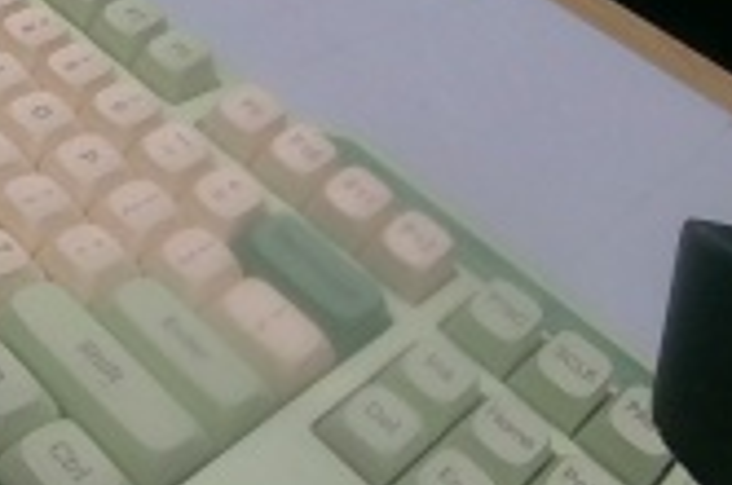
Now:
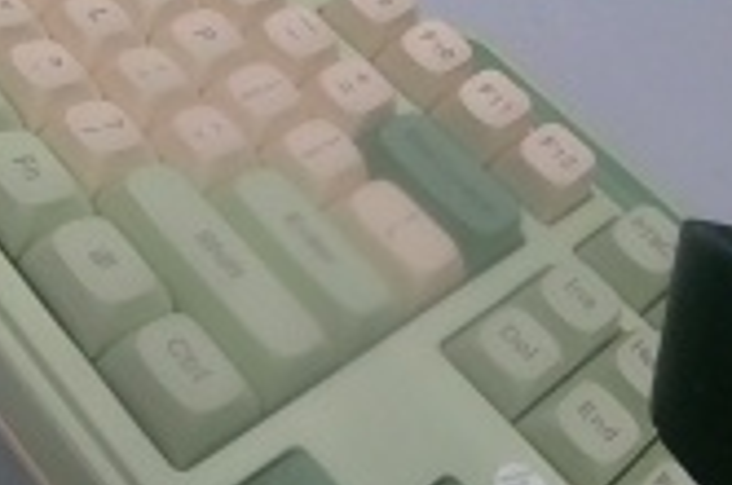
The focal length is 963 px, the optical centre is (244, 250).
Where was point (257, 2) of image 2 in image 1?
[136, 122]
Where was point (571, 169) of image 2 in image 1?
[430, 252]
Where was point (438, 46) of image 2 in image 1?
[307, 148]
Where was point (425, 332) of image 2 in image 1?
[297, 416]
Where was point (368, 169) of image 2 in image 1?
[240, 270]
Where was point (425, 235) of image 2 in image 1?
[294, 326]
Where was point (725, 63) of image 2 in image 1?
[602, 131]
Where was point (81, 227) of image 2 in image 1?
out of view
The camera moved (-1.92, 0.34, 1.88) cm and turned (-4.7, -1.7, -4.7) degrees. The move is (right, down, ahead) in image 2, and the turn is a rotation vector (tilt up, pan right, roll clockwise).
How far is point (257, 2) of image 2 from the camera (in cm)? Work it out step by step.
Same point in image 1: (136, 122)
Lens distortion: small
Corrected for the turn = (136, 122) rotated by (4.7, 1.7, 4.7) degrees = (178, 34)
Disparity in x = 178 - 257 = -79 px
Pixels from centre = 178 - 244 = -66 px
Depth = (focal length * move right - pixels from centre * move ahead) / disparity = (963 * (-1.92) - (-66) * 1.88) / (-79) = (-1848.96 - (-124.08)) / (-79) = -1724.88 / (-79) = 21.8 cm
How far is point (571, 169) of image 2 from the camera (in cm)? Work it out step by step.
Same point in image 1: (430, 252)
Lens distortion: small
Corrected for the turn = (430, 252) rotated by (4.7, 1.7, 4.7) degrees = (463, 189)
Disparity in x = 463 - 571 = -108 px
Pixels from centre = 463 - 244 = 219 px
Depth = (focal length * move right - pixels from centre * move ahead) / disparity = (963 * (-1.92) - 219 * 1.88) / (-108) = (-1848.96 - 411.72) / (-108) = -2260.68 / (-108) = 20.9 cm
